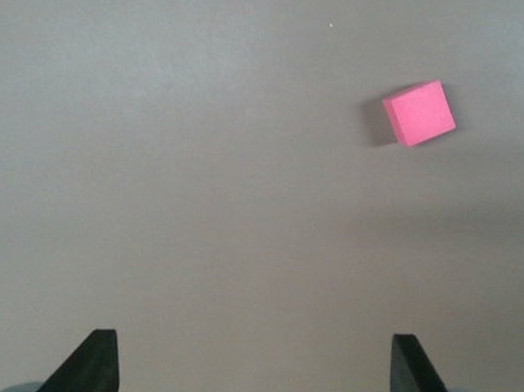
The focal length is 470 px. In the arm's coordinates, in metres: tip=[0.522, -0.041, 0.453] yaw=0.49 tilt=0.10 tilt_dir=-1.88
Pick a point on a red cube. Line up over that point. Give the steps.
Red cube: at (421, 114)
Spot straight below the gripper: (300, 177)
Offset right in the picture ≈ 0.143 m
Offset up in the picture ≈ 0.080 m
Picture right, in the arm's axes = (cos(yaw), sin(yaw)) = (cos(0.49), sin(0.49)) = (0.882, 0.471)
Picture up, in the arm's axes = (-sin(yaw), cos(yaw)) = (-0.471, 0.882)
Move = offset right * picture right + offset up * picture up = 0.143 * (0.882, 0.471) + 0.080 * (-0.471, 0.882) = (0.088, 0.138) m
Goal = tip + move = (0.522, -0.041) + (0.088, 0.138) = (0.610, 0.097) m
Length of the move = sqrt(0.088^2 + 0.138^2) = 0.164 m
Lined up before the move (within 0.02 m)? 0.164 >= 0.02, so no
